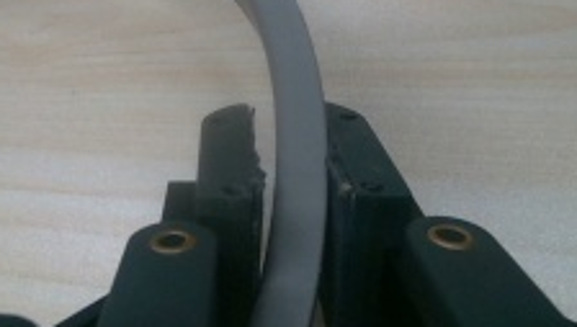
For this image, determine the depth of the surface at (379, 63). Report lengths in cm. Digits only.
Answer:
13.3
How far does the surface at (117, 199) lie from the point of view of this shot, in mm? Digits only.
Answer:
127
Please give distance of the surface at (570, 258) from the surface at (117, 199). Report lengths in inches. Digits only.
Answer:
3.6
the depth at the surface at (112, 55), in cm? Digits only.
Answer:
14.6
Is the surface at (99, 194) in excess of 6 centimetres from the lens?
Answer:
yes
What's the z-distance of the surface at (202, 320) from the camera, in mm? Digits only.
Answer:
58
